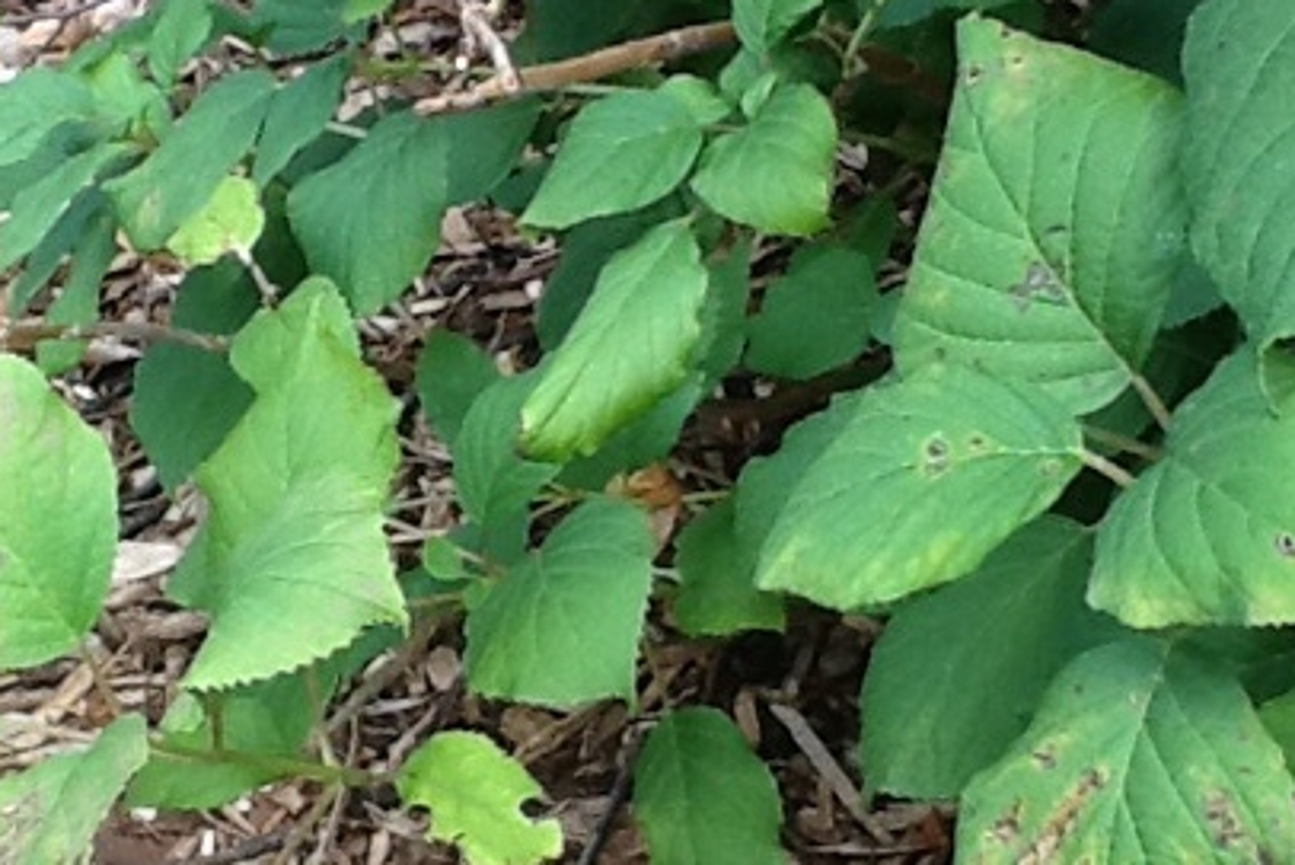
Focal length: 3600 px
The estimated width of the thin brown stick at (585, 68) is 0.9 cm.
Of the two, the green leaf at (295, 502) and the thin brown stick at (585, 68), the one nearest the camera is the green leaf.
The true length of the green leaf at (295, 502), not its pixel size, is 11.3 cm.
